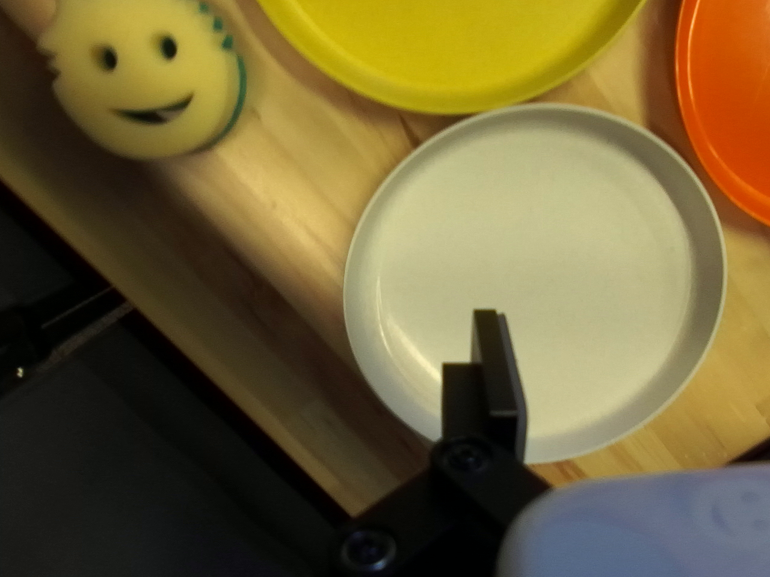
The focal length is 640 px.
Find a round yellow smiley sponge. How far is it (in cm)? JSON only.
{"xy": [143, 57], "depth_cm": 35.1}
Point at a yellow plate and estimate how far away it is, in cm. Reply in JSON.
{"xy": [452, 57], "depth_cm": 38.5}
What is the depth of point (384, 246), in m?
0.42
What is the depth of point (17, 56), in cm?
38.7
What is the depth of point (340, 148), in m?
0.41
